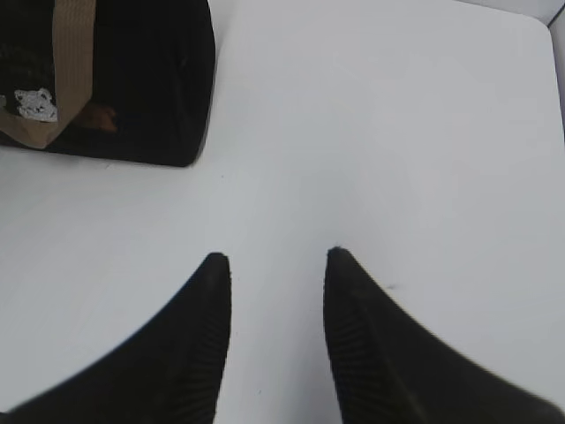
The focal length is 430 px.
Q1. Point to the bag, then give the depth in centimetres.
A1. (132, 80), 34.2 centimetres

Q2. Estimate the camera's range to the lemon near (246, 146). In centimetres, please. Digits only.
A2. Not in the image.

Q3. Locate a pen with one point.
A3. Not in the image.

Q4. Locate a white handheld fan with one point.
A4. Not in the image.

